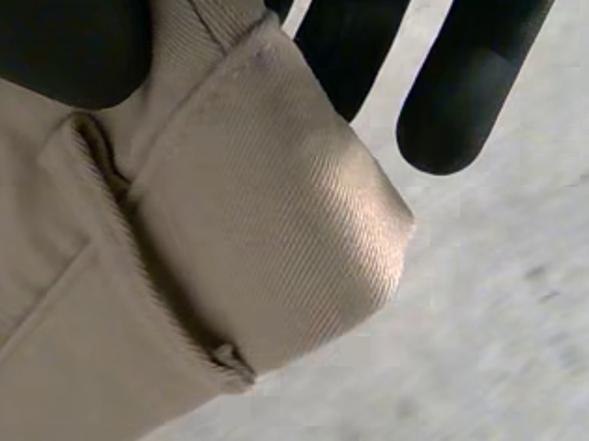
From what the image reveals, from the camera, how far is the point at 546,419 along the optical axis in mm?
676

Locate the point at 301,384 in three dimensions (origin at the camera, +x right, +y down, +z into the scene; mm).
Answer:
(4, 128, 598)

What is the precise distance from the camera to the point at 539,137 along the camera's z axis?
2.505 ft

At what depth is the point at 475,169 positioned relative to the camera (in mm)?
722

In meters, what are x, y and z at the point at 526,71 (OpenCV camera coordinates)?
(0.239, -0.155, 0.782)

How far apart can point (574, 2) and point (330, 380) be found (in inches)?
20.53

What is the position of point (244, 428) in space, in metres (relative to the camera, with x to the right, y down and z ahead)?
(-0.039, 0.157, 0.572)

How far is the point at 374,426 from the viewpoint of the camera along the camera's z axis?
24.12 inches

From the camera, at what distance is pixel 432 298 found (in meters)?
0.666

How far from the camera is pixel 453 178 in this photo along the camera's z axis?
709mm

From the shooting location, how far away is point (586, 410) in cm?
69.5

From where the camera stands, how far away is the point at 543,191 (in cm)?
74.7

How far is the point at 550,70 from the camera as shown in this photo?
2.609 ft
